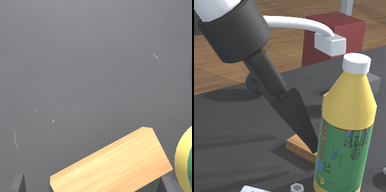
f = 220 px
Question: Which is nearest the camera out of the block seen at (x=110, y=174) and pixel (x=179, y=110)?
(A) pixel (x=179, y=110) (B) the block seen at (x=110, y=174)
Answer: B

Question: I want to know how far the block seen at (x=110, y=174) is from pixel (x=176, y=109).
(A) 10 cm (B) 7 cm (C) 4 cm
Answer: B

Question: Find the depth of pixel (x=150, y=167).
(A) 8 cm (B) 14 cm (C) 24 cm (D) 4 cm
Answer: B

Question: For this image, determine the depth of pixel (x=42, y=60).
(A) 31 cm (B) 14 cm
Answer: B

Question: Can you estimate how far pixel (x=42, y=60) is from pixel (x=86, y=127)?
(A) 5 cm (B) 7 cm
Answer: A

